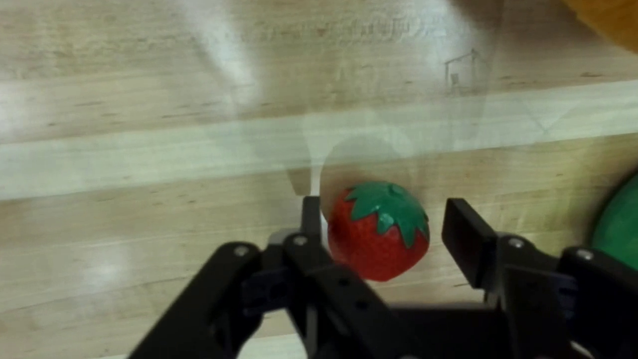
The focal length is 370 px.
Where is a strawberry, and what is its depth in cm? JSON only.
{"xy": [377, 223], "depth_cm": 14.6}
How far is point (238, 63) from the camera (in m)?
0.154
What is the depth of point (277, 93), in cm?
16.1
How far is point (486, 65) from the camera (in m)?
0.164
